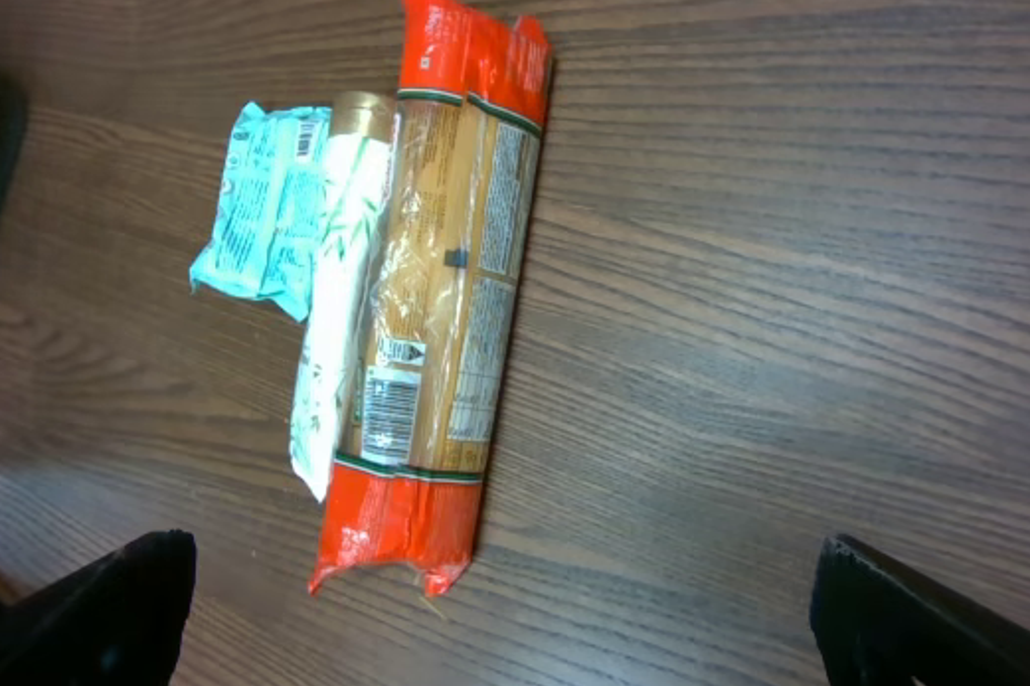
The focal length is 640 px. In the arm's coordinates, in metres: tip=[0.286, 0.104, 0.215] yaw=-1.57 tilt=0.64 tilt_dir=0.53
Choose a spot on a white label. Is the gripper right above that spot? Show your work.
White label: at (493, 293)
Going straight down, the gripper lands at: (668, 456)
Error right in the image ≈ -0.082 m
Error up in the image ≈ 0.079 m
Image right, in the arm's axes = (cos(yaw), sin(yaw)) = (cos(-1.57), sin(-1.57)) = (0.001, -1.000)
Image up, in the arm's axes = (-sin(yaw), cos(yaw)) = (1.000, 0.001)
Move = error right × image right + error up × image up = -0.082 × (0.001, -1.000) + 0.079 × (1.000, 0.001) = (0.079, 0.082) m
Target = tip + move = (0.286, 0.104) + (0.079, 0.082) = (0.365, 0.186) m
Length of the move = √(0.079² + 0.082²) = 0.114 m
Lined up (within 0.02 m)? 0.114 ≥ 0.02, so no
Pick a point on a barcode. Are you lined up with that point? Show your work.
Barcode: at (392, 386)
Going straight down, the gripper lands at: (668, 456)
Error right in the image ≈ -0.121 m
Error up in the image ≈ 0.032 m
Image right, in the arm's axes = (cos(yaw), sin(yaw)) = (cos(-1.57), sin(-1.57)) = (0.001, -1.000)
Image up, in the arm's axes = (-sin(yaw), cos(yaw)) = (1.000, 0.001)
Move = error right × image right + error up × image up = -0.121 × (0.001, -1.000) + 0.032 × (1.000, 0.001) = (0.032, 0.121) m
Target = tip + move = (0.286, 0.104) + (0.032, 0.121) = (0.318, 0.225) m
Length of the move = √(0.032² + 0.121²) = 0.125 m
Lined up (within 0.02 m)? 0.125 ≥ 0.02, so no
